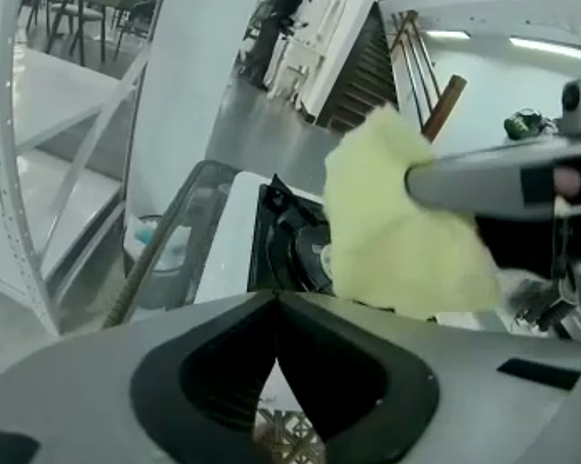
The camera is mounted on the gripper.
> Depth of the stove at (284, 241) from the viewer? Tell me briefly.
Estimated at 10.6 inches.
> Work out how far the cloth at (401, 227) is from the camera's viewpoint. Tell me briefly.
Somewhere near 5.7 inches.
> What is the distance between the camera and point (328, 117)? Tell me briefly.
About 105.8 inches.
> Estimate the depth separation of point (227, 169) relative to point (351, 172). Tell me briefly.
Just about 12.9 inches.
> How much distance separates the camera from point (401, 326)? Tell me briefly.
Estimated at 3.3 inches.
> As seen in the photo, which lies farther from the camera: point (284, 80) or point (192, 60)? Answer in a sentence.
The farther one is point (284, 80).
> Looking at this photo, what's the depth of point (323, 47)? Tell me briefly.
102.7 inches from the camera.
